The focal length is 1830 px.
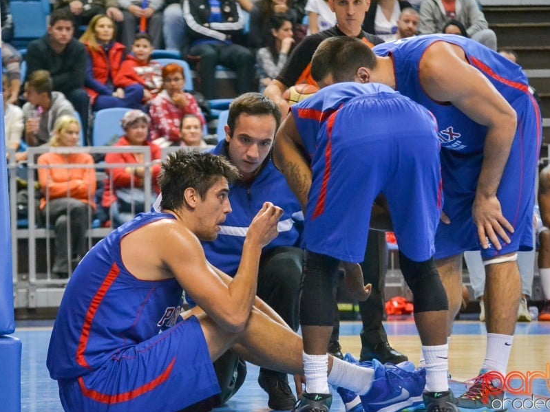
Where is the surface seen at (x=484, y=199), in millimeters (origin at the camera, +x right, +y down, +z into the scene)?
(793, -23, 6918)

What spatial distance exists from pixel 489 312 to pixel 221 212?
1.38m

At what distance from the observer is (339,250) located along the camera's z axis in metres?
5.83

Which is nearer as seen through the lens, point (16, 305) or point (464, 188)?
point (464, 188)

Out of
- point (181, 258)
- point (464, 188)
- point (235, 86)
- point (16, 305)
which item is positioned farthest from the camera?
point (235, 86)

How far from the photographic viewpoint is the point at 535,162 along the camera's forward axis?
23.6 feet

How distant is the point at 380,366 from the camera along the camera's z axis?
21.3ft

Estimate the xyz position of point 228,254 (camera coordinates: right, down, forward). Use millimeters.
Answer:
(-193, 198, 7538)

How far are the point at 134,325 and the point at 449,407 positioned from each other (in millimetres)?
1069

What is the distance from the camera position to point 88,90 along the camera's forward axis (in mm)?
17881

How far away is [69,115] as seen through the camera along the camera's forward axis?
16194 mm

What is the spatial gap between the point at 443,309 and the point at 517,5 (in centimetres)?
1756

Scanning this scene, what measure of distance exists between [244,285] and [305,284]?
20 cm

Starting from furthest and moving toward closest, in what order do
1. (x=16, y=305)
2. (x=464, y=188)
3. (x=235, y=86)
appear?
(x=235, y=86), (x=16, y=305), (x=464, y=188)

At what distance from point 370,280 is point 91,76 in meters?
9.15

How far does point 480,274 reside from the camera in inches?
595

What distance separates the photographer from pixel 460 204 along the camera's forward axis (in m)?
7.36

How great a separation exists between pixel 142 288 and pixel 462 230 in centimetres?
188

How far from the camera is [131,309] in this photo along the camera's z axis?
19.6 feet

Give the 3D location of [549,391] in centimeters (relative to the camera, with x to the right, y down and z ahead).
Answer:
(112, 75, 744)

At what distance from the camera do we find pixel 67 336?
5.98 meters

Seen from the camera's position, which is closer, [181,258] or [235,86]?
[181,258]

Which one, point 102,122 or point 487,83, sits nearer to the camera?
point 487,83
